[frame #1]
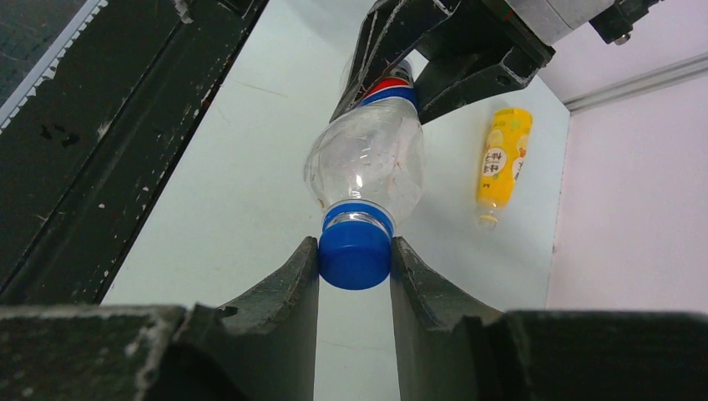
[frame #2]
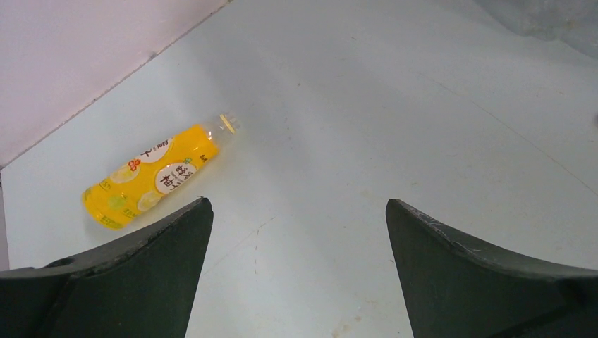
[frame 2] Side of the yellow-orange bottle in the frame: left.
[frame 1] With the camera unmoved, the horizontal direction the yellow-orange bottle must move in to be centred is left.
